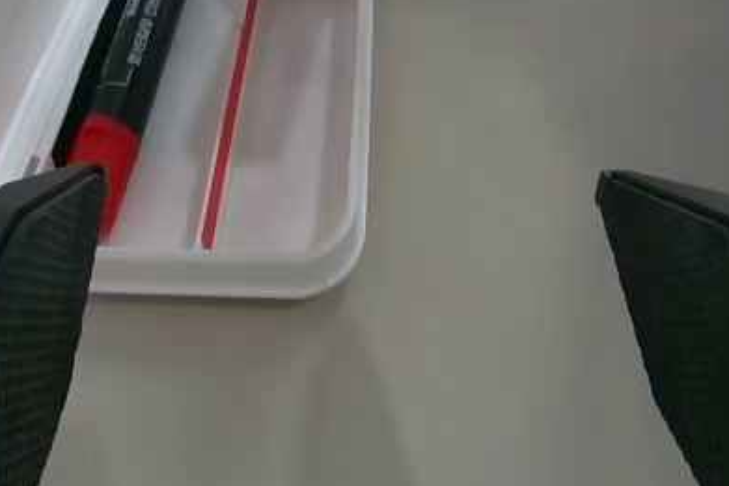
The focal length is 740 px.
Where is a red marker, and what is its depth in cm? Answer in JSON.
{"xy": [112, 129], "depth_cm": 21.9}
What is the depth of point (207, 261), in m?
0.19
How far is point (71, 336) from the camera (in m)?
0.09
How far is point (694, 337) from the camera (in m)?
0.08
